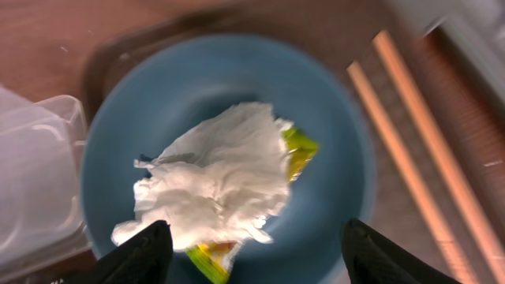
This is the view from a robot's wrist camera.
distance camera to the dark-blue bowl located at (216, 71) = 0.22 meters
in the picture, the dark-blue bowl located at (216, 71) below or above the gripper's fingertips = above
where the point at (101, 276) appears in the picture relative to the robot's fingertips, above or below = below
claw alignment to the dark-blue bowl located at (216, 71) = 0.03 meters to the left / 0.03 meters up
